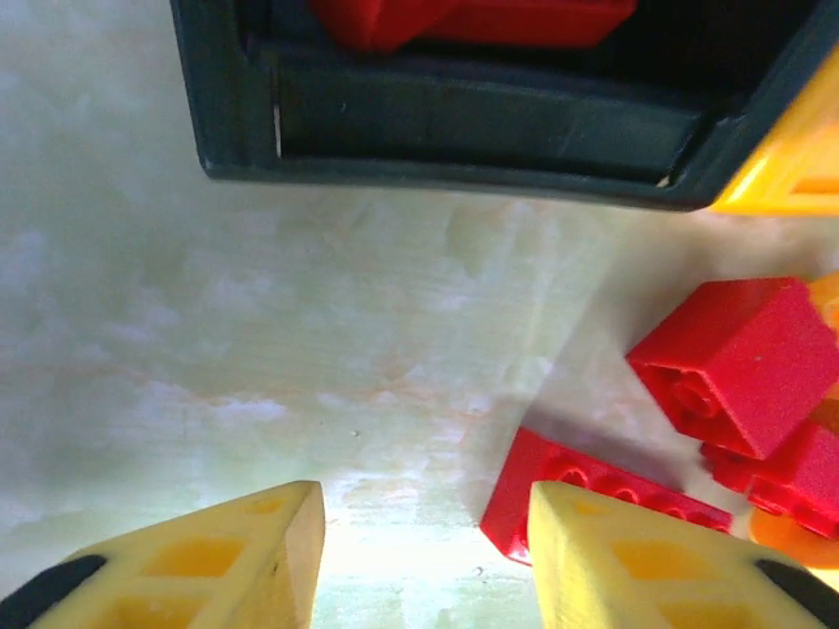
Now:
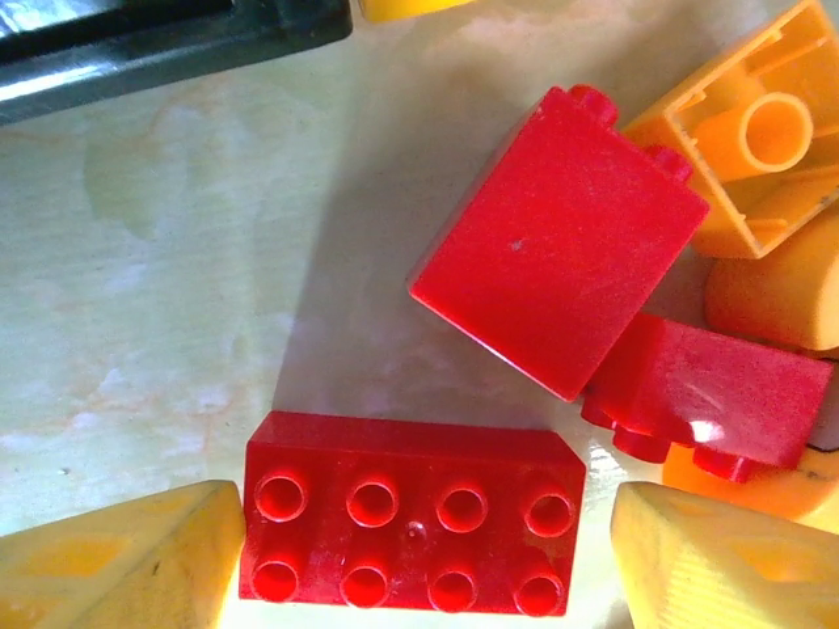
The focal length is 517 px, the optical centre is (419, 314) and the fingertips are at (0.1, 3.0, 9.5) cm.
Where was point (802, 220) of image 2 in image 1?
out of view
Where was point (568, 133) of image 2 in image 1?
[795, 303]
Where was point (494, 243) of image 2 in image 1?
[748, 353]
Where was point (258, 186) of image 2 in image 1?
[555, 268]
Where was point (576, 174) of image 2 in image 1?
[795, 327]
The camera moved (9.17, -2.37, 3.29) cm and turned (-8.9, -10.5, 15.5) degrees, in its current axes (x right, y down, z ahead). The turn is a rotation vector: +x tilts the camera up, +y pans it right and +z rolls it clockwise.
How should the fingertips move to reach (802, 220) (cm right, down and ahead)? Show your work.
Same point in image 1: out of view, so can't triangulate
Depth by eye ≈ 8.9 cm
Right of the camera = (x - centre x) × depth / focal length = (802 - 419) × 8.9 / 517 = 6.6 cm
Down from the camera = (y - centre y) × depth / focal length = (220 - 314) × 8.9 / 517 = -1.6 cm
From the fingertips = (right, down, depth) - fingertips = (6.6, -1.6, 8.9) - (0.1, 3.0, 9.5) = (6.5, -4.6, -0.6) cm
Between the fingers? no
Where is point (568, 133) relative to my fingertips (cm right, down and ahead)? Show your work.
Same point in image 1: (795, 303)
Lens distortion: small
Without the rotation = (795, 303) rotated by (8.9, 10.5, -15.5) degrees = (947, 76)
Shift in x = 947 - 568 = 379 px
Pixels from centre = 947 - 419 = 528 px
Depth = (focal length × move right - pixels from centre × move ahead) / shift = (517 × 9.17 - 528 × 3.29) / 379 = (4740.89 - 1737.12) / 379 = 3003.77 / 379 = 7.9 cm
Right of the camera = (x - centre x) × depth / focal length = (568 - 419) × 7.9 / 517 = 2.3 cm
Down from the camera = (y - centre y) × depth / focal length = (133 - 314) × 7.9 / 517 = -2.8 cm
From the fingertips = (right, down, depth) - fingertips = (2.3, -2.8, 7.9) - (0.1, 3.0, 9.5) = (2.2, -5.8, -1.6) cm
Between the fingers? no
